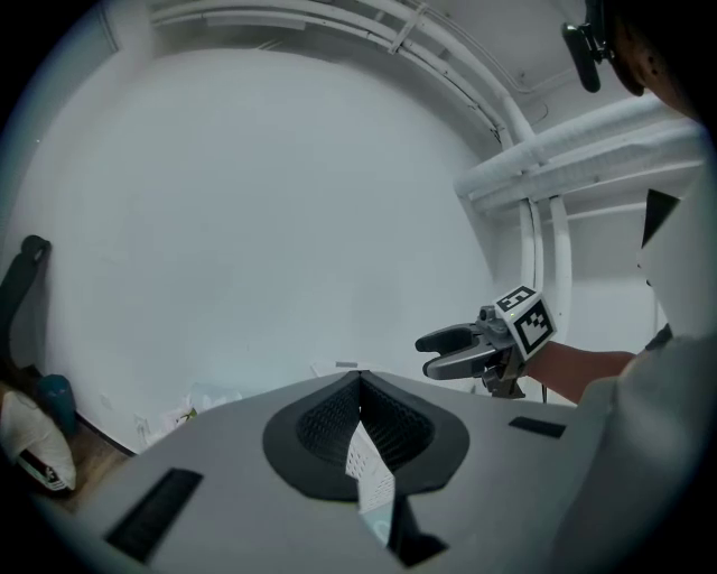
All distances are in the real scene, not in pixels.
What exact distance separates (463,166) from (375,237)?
3.322 ft

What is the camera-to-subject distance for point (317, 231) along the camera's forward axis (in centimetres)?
58.7

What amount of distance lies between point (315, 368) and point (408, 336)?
0.426 metres

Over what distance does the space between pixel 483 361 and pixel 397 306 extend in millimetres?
525

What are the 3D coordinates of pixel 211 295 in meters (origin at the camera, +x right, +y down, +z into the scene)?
(-0.482, 0.026, 0.451)

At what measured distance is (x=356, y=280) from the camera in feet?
2.103

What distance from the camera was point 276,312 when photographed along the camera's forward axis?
1.742 ft

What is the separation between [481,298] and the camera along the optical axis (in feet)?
3.194

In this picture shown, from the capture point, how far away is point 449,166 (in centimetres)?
89.6

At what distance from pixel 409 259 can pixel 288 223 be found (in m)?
0.522

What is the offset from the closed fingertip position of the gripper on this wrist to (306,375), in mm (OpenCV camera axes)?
(-197, 265, 450)

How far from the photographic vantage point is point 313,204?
22.83 inches

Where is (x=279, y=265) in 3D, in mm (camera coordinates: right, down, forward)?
(-266, -76, 538)

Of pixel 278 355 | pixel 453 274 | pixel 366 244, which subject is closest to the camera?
pixel 278 355

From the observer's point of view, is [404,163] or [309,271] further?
[404,163]

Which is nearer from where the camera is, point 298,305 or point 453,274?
point 298,305

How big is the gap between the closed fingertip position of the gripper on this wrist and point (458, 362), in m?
0.154

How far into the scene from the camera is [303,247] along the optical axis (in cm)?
56.7

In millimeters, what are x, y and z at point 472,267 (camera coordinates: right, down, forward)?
(706, -125, 933)

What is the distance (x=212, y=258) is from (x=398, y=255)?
27.85 inches

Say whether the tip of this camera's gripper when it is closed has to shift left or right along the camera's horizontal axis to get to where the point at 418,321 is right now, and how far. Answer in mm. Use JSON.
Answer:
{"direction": "right", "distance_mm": 272}

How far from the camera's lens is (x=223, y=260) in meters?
0.467

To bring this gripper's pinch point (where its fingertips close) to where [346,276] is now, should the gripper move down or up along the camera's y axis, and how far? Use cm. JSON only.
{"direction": "up", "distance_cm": 9.5}

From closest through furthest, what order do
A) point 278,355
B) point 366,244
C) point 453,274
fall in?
point 278,355
point 366,244
point 453,274

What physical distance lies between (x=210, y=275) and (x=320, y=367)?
48.6 centimetres

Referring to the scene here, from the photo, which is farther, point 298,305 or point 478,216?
point 478,216

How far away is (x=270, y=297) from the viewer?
0.526 metres
